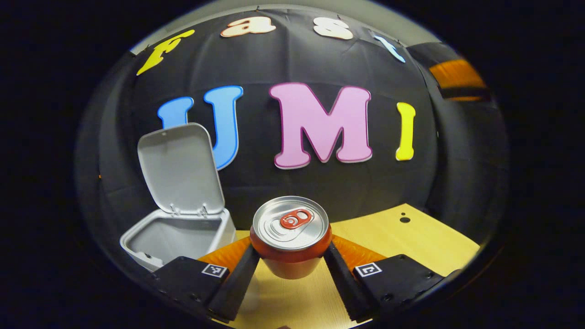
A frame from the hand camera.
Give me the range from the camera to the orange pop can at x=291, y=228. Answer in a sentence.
The camera is separated from the orange pop can at x=291, y=228 by 0.099 m.

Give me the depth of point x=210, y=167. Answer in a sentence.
The camera sees point x=210, y=167 at a depth of 0.233 m.

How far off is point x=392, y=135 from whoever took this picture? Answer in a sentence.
Seen from the camera, point x=392, y=135 lies at a depth of 0.493 m.

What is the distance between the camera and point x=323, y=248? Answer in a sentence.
From the viewpoint of this photo, point x=323, y=248 is 0.099 m away.

